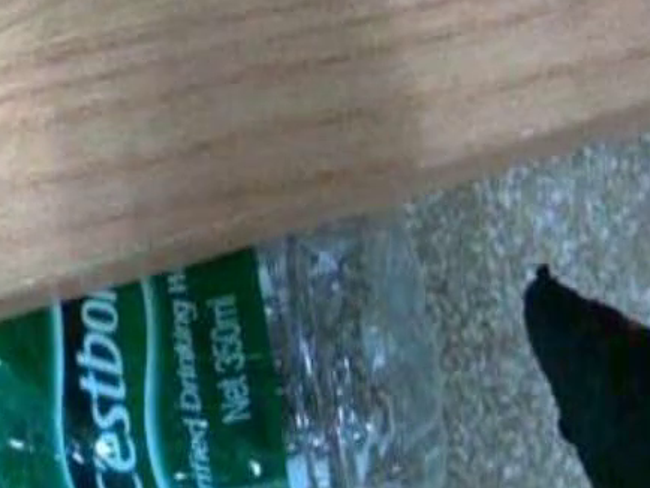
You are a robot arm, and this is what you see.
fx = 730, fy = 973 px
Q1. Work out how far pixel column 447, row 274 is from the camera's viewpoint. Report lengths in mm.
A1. about 197 millimeters

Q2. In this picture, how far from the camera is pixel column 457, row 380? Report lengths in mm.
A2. about 192 millimeters

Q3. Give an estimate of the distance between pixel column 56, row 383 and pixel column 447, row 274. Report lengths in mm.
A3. about 107 millimeters

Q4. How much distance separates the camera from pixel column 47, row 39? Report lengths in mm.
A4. about 124 millimeters

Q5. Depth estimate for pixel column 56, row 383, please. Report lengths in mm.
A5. about 124 millimeters

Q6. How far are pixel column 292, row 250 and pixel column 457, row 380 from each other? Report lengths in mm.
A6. about 72 millimeters

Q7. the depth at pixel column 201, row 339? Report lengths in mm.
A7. about 127 millimeters

